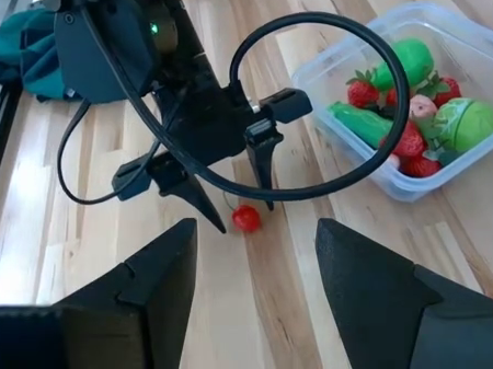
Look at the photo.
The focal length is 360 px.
Prompt: Compute the offset of the red berry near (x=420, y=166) from the fingertips (where they meet when closed) in the camera frame, x forward, y left, z up, in centimetres.
Response: (20.0, -15.5, 2.6)

Prompt: To reach the red cherry, what x, y, z offset in centimetres should be added to the fingertip position? Axes are the camera's: x forward, y left, z up.
Response: (22.3, -0.2, -1.9)

